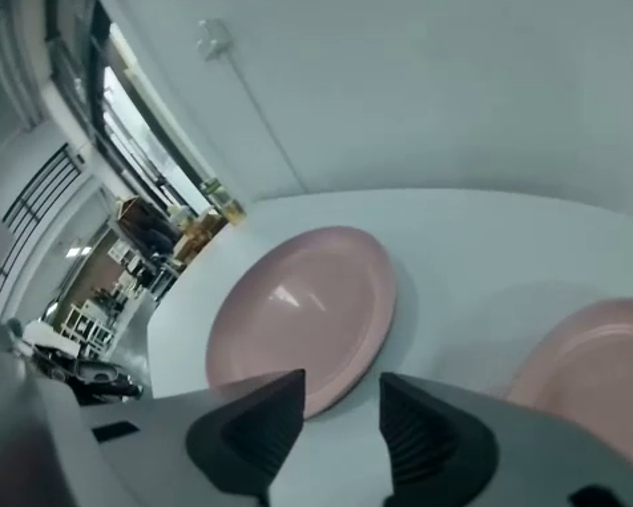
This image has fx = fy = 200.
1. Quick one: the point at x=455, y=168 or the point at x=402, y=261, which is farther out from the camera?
point at x=455, y=168
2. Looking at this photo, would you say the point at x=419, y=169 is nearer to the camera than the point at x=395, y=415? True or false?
False
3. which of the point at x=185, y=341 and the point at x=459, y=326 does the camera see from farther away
point at x=185, y=341
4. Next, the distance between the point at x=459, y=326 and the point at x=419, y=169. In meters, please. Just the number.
0.364
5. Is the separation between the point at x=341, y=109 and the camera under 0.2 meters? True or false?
False
